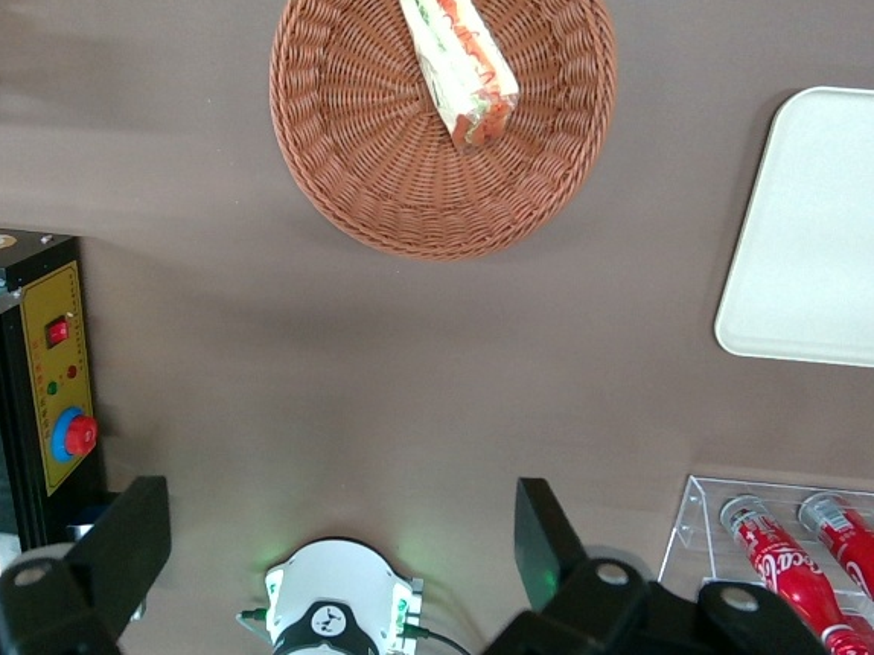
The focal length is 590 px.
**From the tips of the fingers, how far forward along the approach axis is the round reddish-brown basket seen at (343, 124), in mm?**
around 422 millimeters

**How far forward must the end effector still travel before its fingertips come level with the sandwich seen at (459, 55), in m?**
around 0.316 meters

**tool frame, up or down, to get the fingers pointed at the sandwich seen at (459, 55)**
up

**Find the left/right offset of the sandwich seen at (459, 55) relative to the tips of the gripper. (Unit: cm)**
right by 6.5 centimeters

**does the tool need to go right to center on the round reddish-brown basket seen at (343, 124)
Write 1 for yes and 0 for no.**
0

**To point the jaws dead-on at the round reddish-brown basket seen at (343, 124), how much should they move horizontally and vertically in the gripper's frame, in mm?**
left by 30 millimeters; up by 148 millimeters

